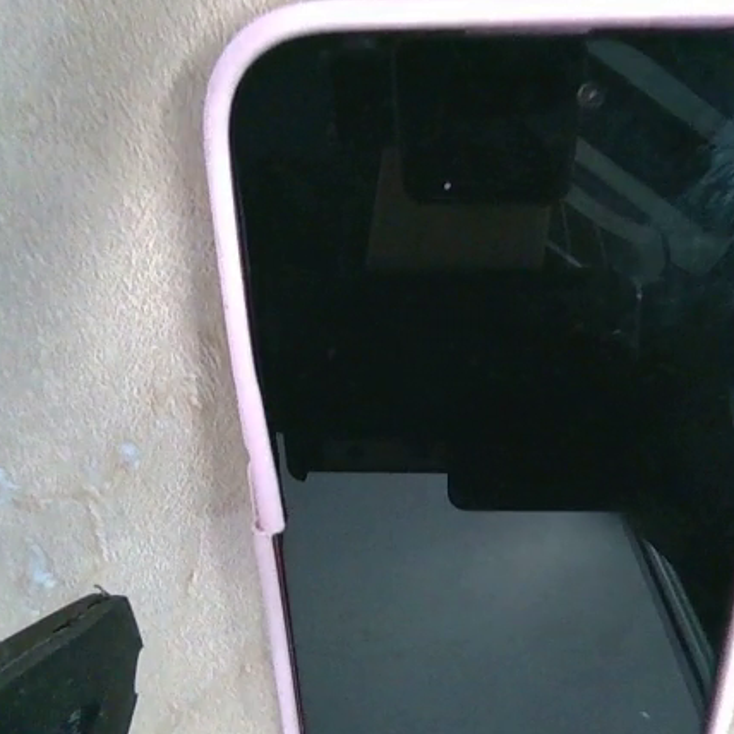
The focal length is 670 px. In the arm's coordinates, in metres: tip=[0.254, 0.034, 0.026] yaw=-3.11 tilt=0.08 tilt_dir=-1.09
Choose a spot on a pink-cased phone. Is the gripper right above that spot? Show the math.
Pink-cased phone: pixel (527, 12)
Going straight down, the gripper lands at: (445, 556)
Offset right in the picture ≈ 0.012 m
Offset up in the picture ≈ 0.080 m
Picture right, in the arm's axes = (cos(yaw), sin(yaw)) = (cos(-3.11), sin(-3.11)) = (-1.000, -0.032)
Picture up, in the arm's axes = (-sin(yaw), cos(yaw)) = (0.032, -1.000)
Move = offset right × picture right + offset up × picture up = 0.012 × (-1.000, -0.032) + 0.080 × (0.032, -1.000) = (-0.009, -0.080) m
Goal = tip + move = (0.254, 0.034) + (-0.009, -0.080) = (0.245, -0.046) m
Distance to move = √((-0.009)² + (-0.080)²) = 0.081 m
Lined up (within 0.02 m)? 0.081 ≥ 0.02, so no
